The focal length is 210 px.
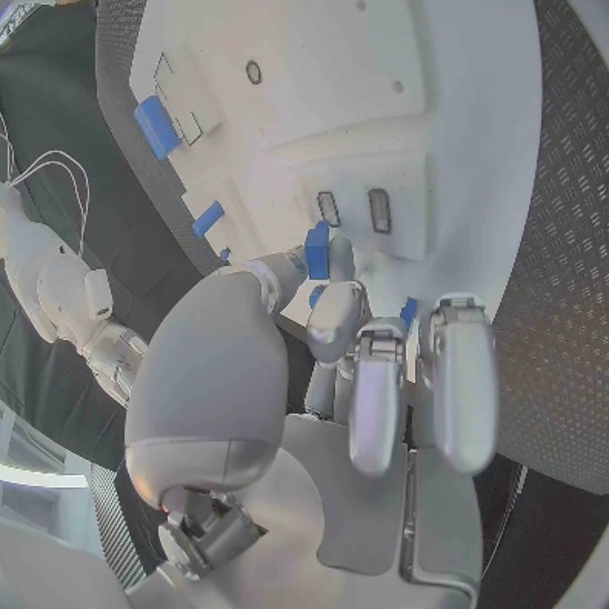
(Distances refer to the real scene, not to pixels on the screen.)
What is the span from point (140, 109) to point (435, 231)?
0.285 metres

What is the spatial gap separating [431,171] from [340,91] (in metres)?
0.051

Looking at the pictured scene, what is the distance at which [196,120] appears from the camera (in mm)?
127

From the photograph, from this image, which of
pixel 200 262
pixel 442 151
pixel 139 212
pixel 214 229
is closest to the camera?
pixel 442 151

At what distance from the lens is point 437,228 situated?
9.8cm

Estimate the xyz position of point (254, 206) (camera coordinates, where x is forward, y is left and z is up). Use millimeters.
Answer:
(194, 49, 76)

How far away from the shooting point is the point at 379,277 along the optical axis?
15.7 centimetres

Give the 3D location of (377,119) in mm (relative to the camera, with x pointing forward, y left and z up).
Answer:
(76, -33, 65)

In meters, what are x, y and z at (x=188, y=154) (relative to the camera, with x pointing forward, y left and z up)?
(0.203, 0.138, 0.143)

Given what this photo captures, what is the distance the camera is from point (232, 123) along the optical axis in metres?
0.134

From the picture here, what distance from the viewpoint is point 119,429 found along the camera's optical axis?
2.332 ft

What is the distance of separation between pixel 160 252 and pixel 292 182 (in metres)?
1.071

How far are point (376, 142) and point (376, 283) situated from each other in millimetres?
94

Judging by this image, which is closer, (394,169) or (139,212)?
(394,169)

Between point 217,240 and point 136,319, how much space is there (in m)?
0.925

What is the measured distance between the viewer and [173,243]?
0.957m

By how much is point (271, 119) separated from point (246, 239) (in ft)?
0.444

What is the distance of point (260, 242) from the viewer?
0.763 ft

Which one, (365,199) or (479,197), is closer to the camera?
(479,197)

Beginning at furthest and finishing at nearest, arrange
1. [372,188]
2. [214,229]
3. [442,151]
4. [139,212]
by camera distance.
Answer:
[139,212] → [214,229] → [372,188] → [442,151]

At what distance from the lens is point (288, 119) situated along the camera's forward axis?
0.333ft

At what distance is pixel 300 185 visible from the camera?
0.442ft
